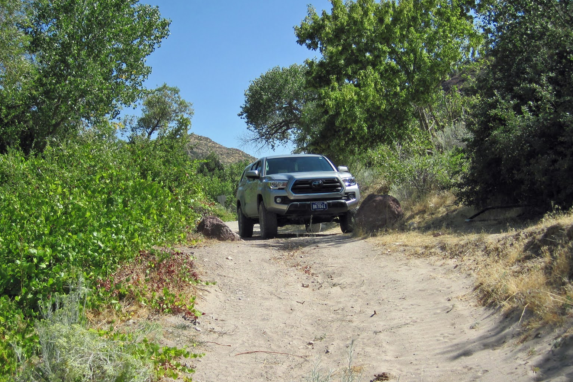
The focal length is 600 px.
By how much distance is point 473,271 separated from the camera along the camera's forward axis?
7456 millimetres

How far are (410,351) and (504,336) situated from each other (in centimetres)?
82

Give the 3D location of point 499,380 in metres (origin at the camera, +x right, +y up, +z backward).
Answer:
(1.56, -1.39, -4.42)

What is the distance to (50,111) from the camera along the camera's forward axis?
19013mm

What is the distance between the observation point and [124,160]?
1119cm

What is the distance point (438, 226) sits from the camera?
11842 mm

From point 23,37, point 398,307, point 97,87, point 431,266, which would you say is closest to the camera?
point 398,307

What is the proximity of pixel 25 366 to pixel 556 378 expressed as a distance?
12.8 feet

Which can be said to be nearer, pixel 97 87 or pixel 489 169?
pixel 489 169

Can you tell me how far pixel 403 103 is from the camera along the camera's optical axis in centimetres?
2358

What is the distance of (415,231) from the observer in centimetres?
1142

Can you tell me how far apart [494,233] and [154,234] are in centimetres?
553

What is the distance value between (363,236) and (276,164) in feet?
8.37

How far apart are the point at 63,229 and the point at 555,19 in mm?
11338

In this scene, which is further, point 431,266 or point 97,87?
point 97,87

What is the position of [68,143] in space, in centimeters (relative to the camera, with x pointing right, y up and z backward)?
(-514, 113, -1400)

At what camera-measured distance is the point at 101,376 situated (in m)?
4.55

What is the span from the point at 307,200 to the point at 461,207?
11.7 ft

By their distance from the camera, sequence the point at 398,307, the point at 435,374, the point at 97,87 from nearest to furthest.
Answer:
the point at 435,374, the point at 398,307, the point at 97,87

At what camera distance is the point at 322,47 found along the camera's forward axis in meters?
25.8

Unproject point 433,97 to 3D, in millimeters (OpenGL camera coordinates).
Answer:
(5928, 3786, -24236)

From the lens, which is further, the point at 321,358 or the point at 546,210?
the point at 546,210

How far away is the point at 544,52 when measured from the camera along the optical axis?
11.9 m
